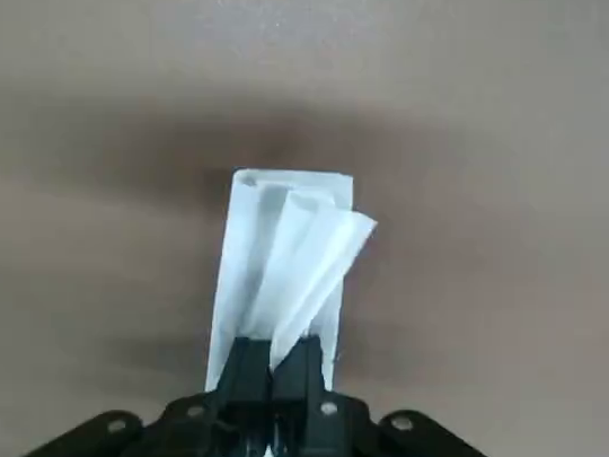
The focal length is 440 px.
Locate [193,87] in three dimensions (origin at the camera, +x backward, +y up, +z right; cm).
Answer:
(-13.9, 4.5, -3.6)

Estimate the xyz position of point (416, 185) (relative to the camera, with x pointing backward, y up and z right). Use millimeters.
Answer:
(-154, 15, 39)

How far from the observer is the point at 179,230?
15.5cm

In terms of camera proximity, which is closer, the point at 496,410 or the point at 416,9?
the point at 416,9

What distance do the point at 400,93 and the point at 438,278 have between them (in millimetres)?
70

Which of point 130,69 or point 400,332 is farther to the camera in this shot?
point 400,332

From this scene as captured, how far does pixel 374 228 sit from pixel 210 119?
0.07 m

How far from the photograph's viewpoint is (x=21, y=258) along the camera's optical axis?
15.5 centimetres

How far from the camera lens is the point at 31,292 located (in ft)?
0.53

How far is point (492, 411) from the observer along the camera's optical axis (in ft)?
0.62

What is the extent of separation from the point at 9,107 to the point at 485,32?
15.4 cm

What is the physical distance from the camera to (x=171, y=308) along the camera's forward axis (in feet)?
0.54

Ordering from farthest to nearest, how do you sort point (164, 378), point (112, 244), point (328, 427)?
point (164, 378)
point (112, 244)
point (328, 427)

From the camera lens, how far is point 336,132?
0.15m

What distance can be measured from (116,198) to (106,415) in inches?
3.02

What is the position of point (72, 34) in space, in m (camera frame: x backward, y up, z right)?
(-0.132, 0.059, -0.071)

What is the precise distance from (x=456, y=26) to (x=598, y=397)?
0.554 ft

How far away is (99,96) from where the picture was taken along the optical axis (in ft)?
0.45

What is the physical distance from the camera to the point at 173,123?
5.60 inches

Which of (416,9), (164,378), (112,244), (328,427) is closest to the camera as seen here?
(328,427)

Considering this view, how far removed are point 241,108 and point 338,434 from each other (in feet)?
0.33

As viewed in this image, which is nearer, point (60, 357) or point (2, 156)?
point (2, 156)

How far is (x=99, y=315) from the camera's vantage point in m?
0.17
